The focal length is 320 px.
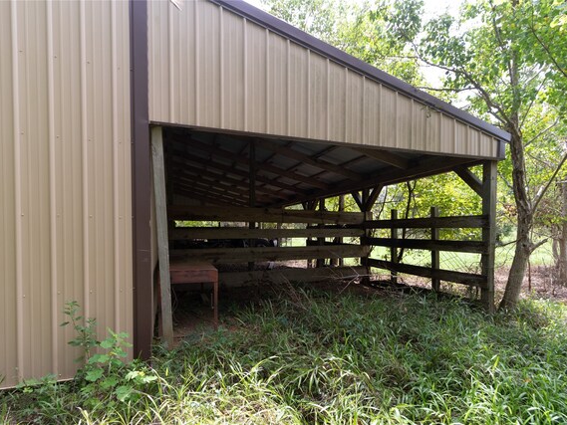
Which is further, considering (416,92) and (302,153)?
(302,153)

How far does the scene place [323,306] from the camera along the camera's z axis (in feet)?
14.4

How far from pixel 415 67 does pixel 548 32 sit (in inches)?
108

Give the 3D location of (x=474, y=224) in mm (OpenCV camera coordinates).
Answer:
(2963, 185, 4962)

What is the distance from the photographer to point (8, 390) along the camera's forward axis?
253 centimetres

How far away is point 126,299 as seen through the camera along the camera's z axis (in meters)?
2.88

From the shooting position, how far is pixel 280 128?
137 inches

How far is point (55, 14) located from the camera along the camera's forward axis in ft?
8.74

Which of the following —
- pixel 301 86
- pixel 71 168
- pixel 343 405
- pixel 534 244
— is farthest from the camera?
pixel 534 244

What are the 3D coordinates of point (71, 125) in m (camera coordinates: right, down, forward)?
(-1.83, -0.75, 2.72)

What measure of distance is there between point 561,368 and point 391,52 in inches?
231

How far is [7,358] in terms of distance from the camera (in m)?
2.54

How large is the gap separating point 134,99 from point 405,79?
5.82 meters

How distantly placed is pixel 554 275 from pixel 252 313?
347 inches

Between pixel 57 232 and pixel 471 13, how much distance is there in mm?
6640

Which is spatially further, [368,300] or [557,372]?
[368,300]

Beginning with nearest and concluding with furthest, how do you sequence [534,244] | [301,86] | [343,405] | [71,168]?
[343,405], [71,168], [301,86], [534,244]

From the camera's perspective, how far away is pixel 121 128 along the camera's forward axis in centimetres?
287

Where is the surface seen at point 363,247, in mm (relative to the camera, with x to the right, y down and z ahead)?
(1858, 813, 7435)

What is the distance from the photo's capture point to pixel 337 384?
2556 mm

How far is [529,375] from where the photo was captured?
8.63ft

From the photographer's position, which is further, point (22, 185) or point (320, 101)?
point (320, 101)

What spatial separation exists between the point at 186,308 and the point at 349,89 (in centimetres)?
406
